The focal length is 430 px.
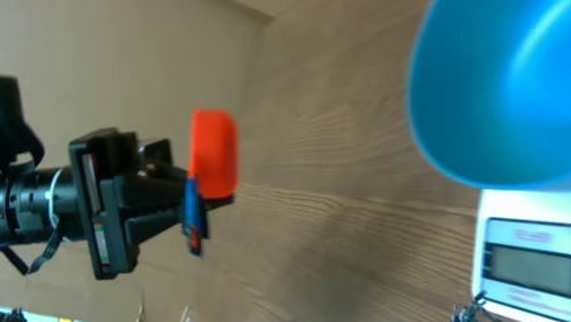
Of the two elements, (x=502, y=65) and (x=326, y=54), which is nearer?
(x=502, y=65)

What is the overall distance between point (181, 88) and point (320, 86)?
0.41 metres

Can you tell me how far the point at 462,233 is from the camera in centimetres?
35.2

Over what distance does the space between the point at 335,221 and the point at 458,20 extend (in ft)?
0.92

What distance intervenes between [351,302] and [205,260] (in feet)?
1.77

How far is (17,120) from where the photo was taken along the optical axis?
28.8 centimetres

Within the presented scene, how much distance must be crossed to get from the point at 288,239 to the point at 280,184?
0.11 meters

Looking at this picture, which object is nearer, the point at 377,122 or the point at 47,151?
the point at 377,122

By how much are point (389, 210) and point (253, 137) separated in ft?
1.53

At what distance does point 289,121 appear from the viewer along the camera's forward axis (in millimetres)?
723

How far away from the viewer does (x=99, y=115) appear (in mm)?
890

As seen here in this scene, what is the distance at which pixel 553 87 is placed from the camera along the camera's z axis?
283 millimetres

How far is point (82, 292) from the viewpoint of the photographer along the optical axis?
0.87 m

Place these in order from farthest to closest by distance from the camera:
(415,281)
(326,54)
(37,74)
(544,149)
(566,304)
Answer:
(37,74)
(326,54)
(415,281)
(544,149)
(566,304)

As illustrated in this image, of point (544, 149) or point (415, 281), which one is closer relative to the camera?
point (544, 149)

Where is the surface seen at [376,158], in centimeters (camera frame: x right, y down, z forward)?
(9.7, -0.2, 48.0)

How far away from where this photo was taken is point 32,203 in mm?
276

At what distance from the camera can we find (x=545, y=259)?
26.9 cm

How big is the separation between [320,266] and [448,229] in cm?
18.8

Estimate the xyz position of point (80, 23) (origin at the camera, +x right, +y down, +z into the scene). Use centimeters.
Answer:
(-43.0, -29.0, 86.3)

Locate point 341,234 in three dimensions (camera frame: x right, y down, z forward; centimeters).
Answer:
(6.3, 8.4, 49.4)

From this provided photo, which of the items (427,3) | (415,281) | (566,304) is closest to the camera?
(566,304)

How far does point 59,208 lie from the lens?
276mm
